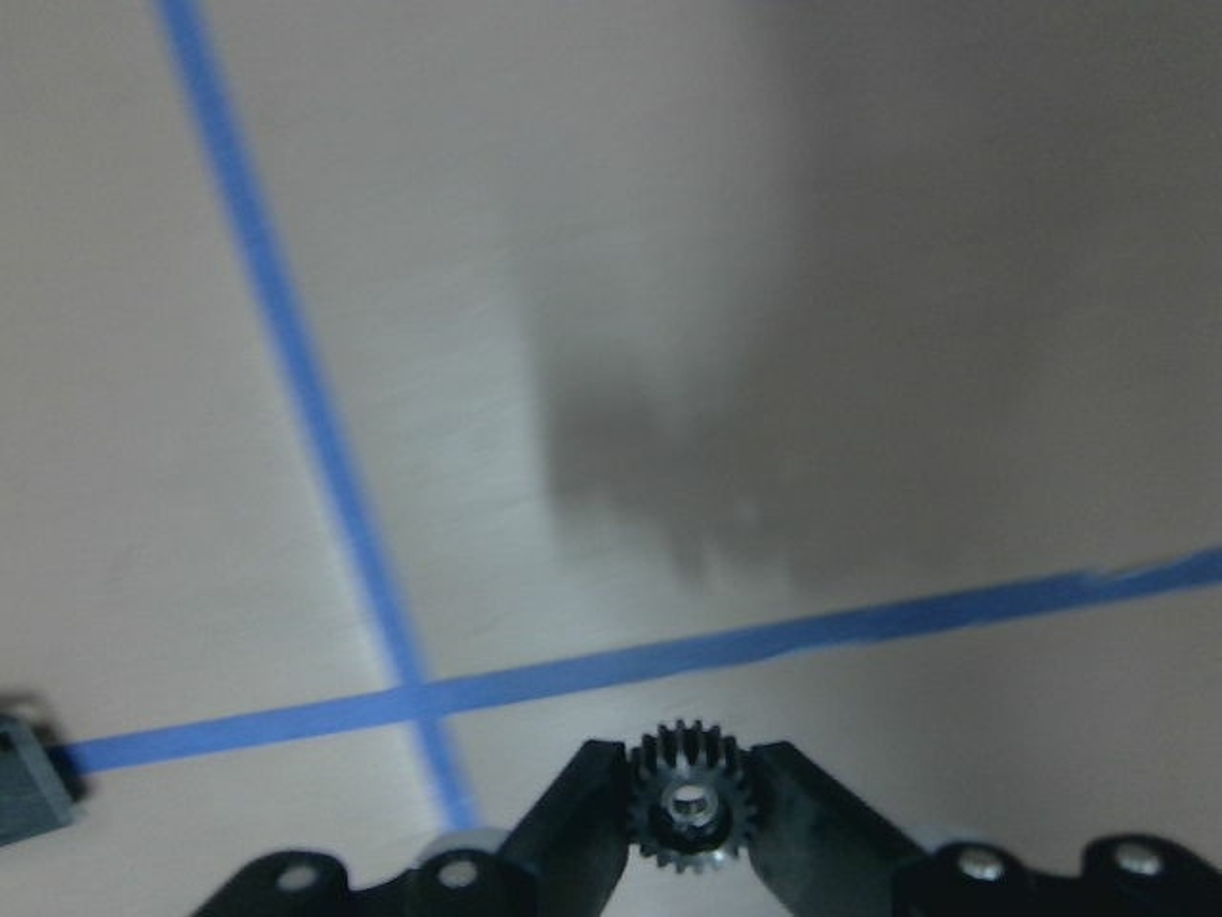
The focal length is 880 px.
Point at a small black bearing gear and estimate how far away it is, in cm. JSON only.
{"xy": [690, 810], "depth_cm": 14.0}
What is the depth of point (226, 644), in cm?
22.7
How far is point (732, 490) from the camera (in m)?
0.210
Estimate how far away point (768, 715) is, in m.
0.225
